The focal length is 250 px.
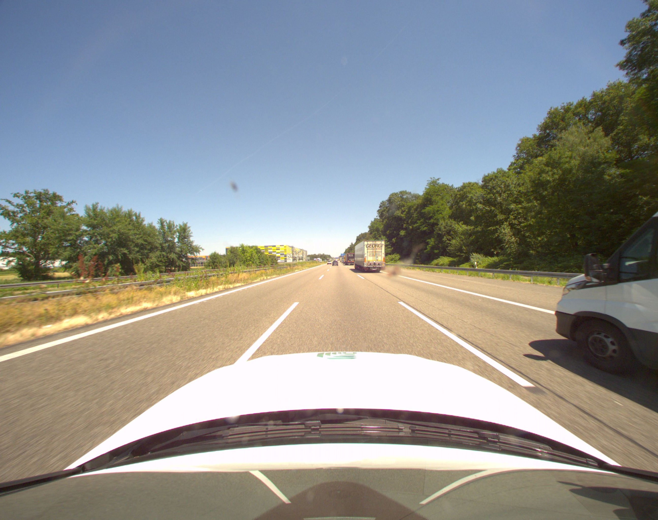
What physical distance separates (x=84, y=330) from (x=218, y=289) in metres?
7.85

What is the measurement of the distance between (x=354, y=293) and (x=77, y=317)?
9.24 metres

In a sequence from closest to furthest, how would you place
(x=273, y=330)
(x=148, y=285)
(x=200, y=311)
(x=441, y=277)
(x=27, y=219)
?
(x=273, y=330) < (x=200, y=311) < (x=148, y=285) < (x=441, y=277) < (x=27, y=219)

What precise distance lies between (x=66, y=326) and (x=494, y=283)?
19086 mm

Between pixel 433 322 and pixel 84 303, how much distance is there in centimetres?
966

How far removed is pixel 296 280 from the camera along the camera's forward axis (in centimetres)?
1905

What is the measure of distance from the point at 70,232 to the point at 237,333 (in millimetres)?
42757

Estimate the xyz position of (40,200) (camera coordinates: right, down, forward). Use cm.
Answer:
(-7407, -1447, 6214)

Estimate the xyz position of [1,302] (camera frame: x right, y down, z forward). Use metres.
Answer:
(-7.76, 1.00, 5.75)

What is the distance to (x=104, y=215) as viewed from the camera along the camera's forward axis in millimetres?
34262

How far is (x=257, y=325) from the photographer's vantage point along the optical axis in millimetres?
5776

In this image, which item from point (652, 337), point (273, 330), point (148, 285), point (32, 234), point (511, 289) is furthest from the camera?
point (32, 234)

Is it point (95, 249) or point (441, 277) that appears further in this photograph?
point (95, 249)

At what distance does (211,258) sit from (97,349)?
2950 inches

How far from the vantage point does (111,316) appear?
22.9 feet

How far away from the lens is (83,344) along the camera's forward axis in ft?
14.9

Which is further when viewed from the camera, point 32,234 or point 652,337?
point 32,234

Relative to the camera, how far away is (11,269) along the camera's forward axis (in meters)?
60.3

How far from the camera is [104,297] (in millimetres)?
7611

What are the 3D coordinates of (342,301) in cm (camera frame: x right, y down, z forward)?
(33, 156, 912)

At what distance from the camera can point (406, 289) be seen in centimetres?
1243

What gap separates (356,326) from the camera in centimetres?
555

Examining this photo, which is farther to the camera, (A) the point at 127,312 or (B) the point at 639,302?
(A) the point at 127,312
